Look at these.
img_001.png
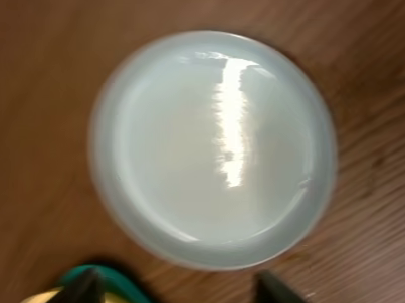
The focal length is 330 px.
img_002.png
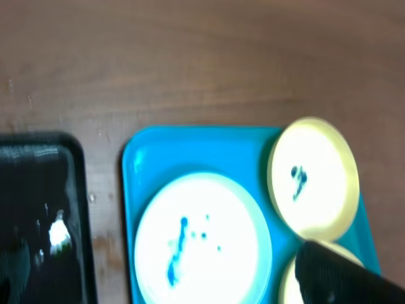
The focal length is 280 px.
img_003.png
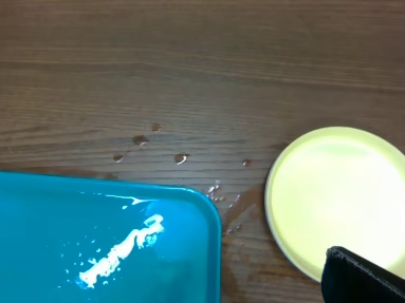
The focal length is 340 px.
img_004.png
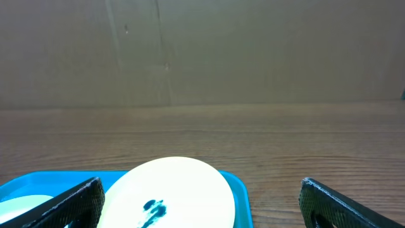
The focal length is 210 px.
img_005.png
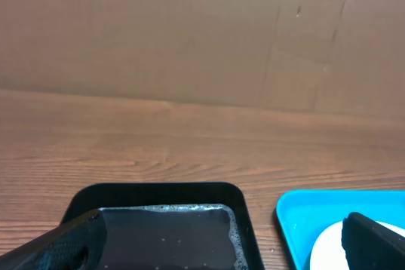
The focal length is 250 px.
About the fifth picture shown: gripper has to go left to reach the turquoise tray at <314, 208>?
no

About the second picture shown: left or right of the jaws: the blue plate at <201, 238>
right

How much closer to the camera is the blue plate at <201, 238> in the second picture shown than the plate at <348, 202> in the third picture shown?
6.5 cm

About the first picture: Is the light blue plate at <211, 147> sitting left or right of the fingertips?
right

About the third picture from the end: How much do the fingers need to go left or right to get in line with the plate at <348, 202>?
22.8 cm to the right

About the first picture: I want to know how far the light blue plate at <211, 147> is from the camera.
26.3 cm

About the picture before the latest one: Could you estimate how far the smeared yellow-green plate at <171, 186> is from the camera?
32.1 cm

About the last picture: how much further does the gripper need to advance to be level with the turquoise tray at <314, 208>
19.2 cm

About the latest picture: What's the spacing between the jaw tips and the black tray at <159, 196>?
22.8 cm

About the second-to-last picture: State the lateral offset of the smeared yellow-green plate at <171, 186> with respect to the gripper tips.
4.7 cm to the left

